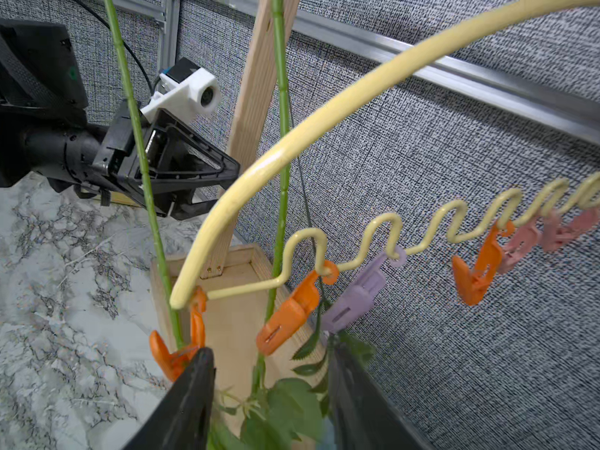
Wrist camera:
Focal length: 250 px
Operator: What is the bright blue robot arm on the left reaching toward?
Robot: The robot arm is black, not bright blue; it points toward the wooden post.
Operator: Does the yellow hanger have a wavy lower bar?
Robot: Yes, its lower bar bends in a series of waves.
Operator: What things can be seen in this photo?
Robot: Yellow hanger, clips, green stems, leaves, robot arm, wooden stand, grey panels, marbled surface
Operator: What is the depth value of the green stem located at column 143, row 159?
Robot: roughly 0.176 metres
